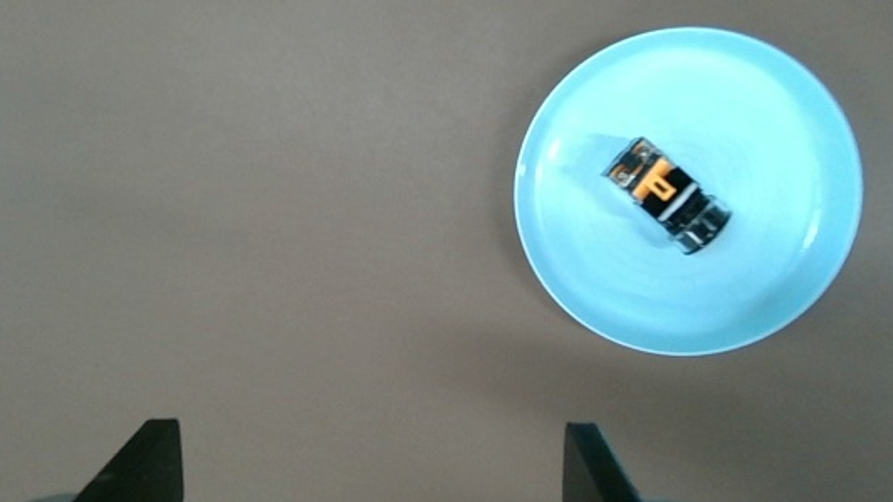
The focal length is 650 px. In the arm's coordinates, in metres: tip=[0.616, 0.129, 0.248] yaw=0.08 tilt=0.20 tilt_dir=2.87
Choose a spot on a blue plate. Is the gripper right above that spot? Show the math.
Blue plate: at (741, 116)
Where the gripper would land: (472, 300)
Gap right in the image: about 0.156 m
Gap up in the image: about 0.110 m
Image right, in the arm's axes = (cos(yaw), sin(yaw)) = (cos(0.08), sin(0.08)) = (0.997, 0.080)
Image up, in the arm's axes = (-sin(yaw), cos(yaw)) = (-0.080, 0.997)
Move = gap right * image right + gap up * image up = 0.156 * (0.997, 0.080) + 0.110 * (-0.080, 0.997) = (0.147, 0.122) m
New position = tip + move = (0.616, 0.129) + (0.147, 0.122) = (0.763, 0.251) m
Distance to move = sqrt(0.147^2 + 0.122^2) = 0.191 m
Lined up (within 0.02 m)? 0.191 >= 0.02, so no
